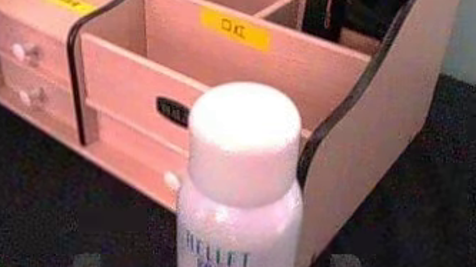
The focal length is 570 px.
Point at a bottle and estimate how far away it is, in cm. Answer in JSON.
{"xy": [239, 197], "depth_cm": 17.4}
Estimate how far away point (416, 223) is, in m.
0.331
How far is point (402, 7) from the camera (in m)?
0.283
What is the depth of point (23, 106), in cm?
42.0
